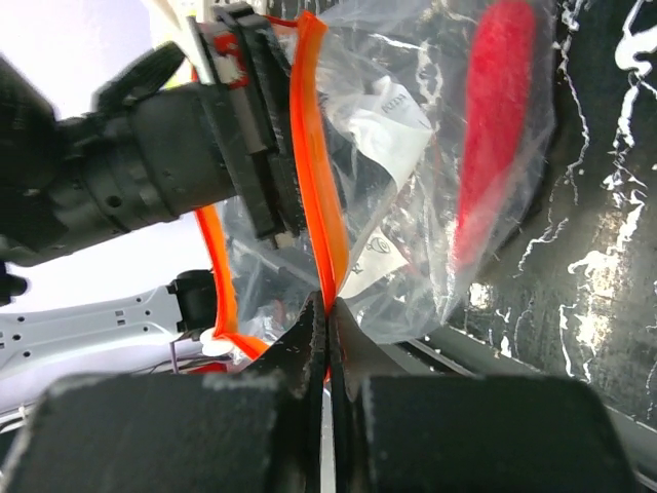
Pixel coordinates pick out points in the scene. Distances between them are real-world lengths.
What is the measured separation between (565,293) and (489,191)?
72 mm

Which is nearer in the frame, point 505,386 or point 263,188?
point 505,386

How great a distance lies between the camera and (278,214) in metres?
0.191

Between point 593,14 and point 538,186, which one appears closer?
point 593,14

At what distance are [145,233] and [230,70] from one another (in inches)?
27.94

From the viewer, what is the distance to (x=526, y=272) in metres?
0.242

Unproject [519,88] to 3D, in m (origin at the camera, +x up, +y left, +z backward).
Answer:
(0.089, -0.102, -0.218)

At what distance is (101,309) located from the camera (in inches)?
16.95

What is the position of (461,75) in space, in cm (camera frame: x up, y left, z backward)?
(11.0, -8.1, -25.0)

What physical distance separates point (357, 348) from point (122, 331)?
1.375ft

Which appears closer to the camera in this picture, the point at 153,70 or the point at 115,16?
the point at 153,70

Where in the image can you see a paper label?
[389,133]

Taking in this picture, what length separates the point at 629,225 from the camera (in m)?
0.191

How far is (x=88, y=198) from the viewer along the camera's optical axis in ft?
0.550

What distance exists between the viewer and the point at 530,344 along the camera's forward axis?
0.818ft

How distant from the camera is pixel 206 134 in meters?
0.169

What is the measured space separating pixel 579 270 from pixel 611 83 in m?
0.094

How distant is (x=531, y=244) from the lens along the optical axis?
23.7 centimetres
